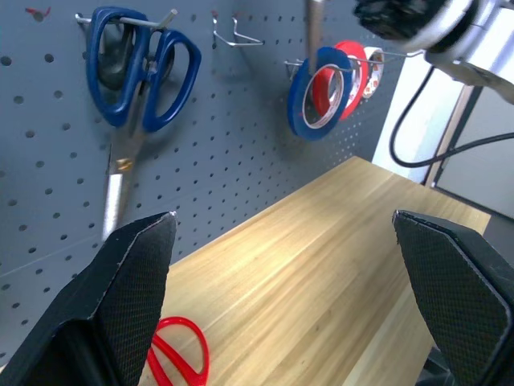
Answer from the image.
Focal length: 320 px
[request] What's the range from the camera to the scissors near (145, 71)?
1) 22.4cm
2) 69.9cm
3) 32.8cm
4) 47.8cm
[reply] 1)
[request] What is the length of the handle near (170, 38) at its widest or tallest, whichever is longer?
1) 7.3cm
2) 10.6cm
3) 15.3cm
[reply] 1)
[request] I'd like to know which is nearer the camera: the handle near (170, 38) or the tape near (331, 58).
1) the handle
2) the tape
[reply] 1)
